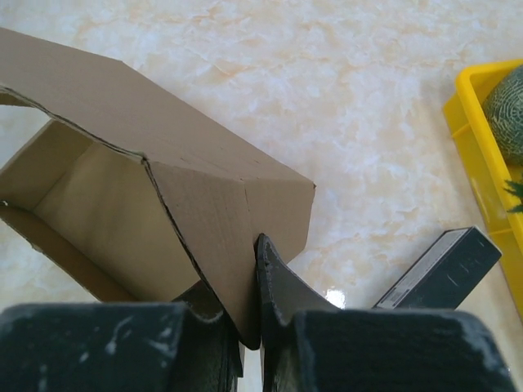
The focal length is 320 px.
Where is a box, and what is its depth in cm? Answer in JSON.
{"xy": [449, 269], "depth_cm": 31.4}
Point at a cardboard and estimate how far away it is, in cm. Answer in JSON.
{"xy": [145, 199], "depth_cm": 35.9}
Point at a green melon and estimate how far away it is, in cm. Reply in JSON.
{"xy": [503, 102], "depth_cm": 33.7}
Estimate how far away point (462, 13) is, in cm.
45.7
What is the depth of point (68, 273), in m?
0.293
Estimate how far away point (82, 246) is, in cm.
34.6
